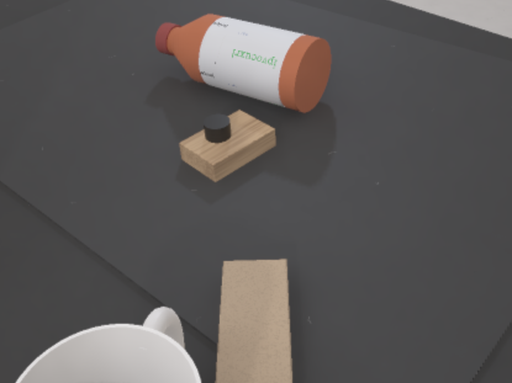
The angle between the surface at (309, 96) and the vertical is 0°.
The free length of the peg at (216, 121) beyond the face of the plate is 13mm.
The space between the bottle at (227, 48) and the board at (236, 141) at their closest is 24mm.
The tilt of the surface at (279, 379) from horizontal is 0°.
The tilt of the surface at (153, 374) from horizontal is 88°.
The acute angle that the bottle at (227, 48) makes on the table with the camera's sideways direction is 33°.
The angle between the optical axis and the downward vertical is 50°.
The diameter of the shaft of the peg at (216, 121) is 21mm.
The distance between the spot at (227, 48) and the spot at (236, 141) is 93mm.
